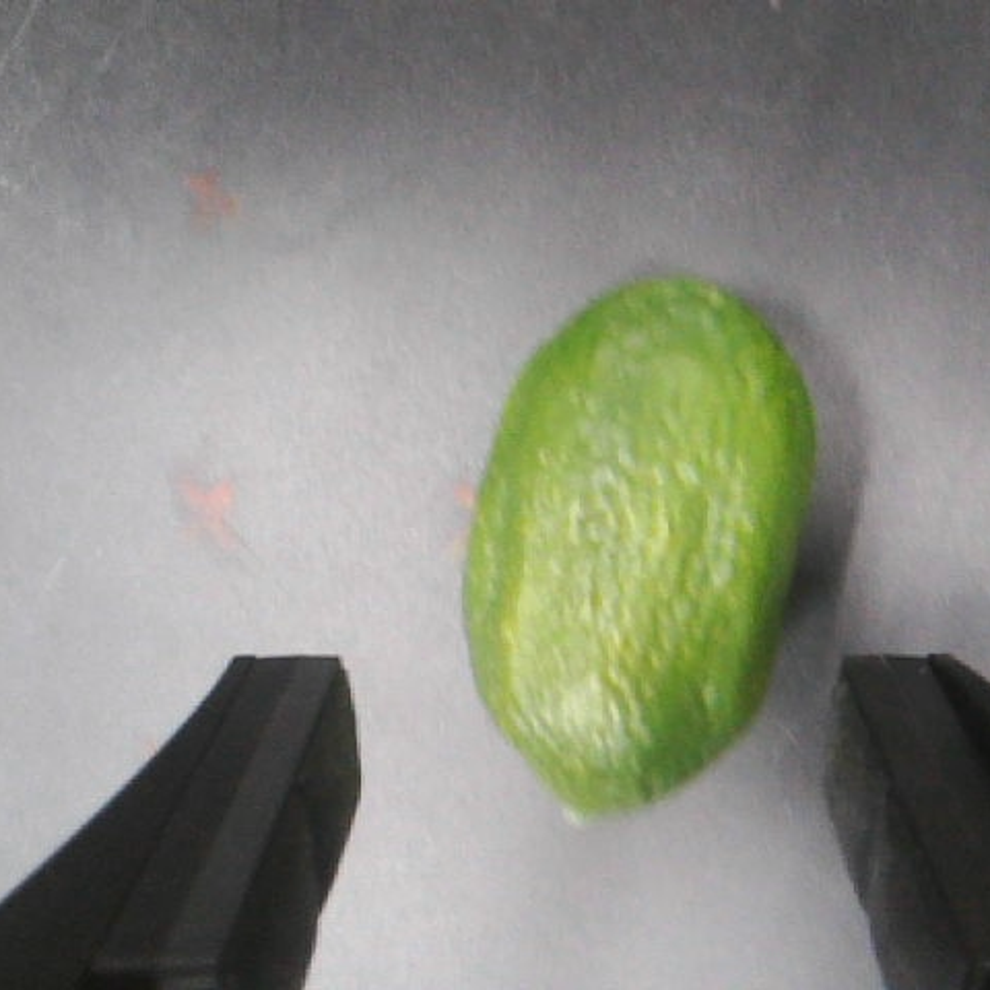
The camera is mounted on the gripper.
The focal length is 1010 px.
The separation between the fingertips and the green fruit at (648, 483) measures 0.03 m.
